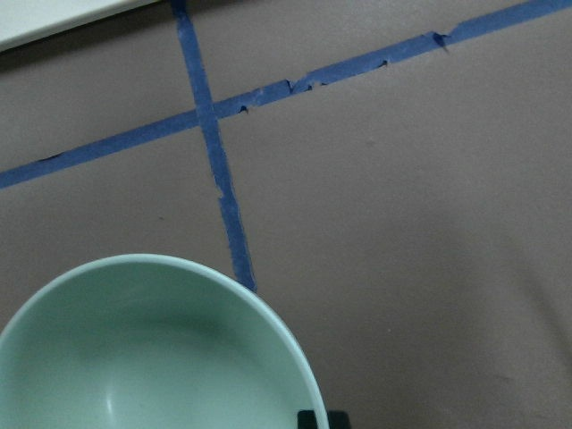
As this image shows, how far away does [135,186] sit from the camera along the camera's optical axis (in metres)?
0.224

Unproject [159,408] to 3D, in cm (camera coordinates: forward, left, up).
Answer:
(18.9, 5.8, -9.0)

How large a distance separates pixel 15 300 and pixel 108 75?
0.136 metres

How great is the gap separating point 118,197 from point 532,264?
209 millimetres

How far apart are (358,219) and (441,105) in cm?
6.9

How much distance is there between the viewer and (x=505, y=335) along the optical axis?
18.5 centimetres

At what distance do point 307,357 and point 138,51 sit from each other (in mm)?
189

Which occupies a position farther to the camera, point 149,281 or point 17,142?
point 17,142

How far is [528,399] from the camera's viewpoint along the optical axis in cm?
18.0

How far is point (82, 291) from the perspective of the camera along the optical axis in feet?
0.558

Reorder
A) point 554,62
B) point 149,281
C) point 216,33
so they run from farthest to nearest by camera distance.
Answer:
point 216,33 → point 554,62 → point 149,281

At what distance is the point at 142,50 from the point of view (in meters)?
0.232

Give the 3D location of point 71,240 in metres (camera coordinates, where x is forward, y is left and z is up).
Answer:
(0.226, 0.118, -0.015)

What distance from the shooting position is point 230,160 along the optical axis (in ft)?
0.711

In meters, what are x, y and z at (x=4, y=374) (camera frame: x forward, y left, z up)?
(0.165, 0.114, -0.065)

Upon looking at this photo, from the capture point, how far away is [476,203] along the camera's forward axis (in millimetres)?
195

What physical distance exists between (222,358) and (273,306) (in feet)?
0.114

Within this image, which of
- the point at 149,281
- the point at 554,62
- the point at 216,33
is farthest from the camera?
the point at 216,33

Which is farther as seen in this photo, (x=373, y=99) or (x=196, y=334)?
(x=373, y=99)

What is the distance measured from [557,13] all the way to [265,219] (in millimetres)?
174

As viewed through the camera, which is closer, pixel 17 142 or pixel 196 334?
pixel 196 334

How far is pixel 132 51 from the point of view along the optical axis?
0.233m

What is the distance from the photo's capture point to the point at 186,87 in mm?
225
